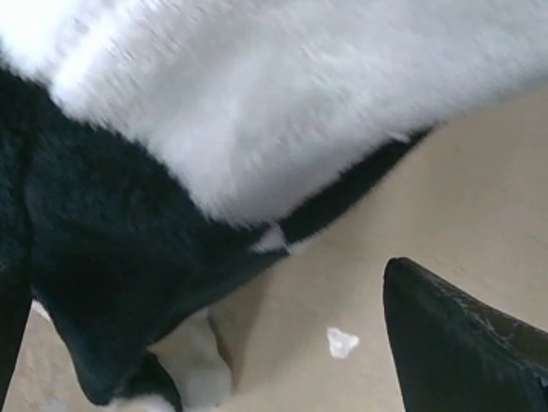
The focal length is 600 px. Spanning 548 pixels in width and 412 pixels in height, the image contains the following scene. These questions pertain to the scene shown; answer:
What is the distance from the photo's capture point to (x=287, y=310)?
0.344 meters

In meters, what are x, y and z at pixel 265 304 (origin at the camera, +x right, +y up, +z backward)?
(-0.005, -0.056, -0.349)

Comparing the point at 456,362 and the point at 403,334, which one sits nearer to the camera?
the point at 456,362

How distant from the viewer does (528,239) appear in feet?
0.986

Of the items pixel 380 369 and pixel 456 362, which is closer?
pixel 456 362

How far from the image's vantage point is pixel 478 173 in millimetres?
309

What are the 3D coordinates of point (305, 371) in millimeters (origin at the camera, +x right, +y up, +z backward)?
(17, -92, -340)

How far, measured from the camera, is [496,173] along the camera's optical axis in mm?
305

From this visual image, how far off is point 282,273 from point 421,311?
0.225 metres

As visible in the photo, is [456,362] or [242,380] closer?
[456,362]

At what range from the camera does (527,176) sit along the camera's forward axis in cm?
30.1

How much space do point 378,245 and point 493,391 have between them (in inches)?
9.30

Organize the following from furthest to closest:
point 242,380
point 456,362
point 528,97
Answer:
point 242,380, point 528,97, point 456,362

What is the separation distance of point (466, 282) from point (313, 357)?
0.093 metres

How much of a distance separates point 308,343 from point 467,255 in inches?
3.92

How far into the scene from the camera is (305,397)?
1.117ft

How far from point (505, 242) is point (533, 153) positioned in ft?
0.151

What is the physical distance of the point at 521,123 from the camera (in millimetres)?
301

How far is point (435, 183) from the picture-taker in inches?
12.44

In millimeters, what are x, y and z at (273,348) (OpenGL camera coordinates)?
(-1, -81, -347)

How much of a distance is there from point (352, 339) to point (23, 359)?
236 millimetres

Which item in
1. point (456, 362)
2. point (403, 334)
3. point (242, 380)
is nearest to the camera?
point (456, 362)

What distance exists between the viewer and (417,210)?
0.319m
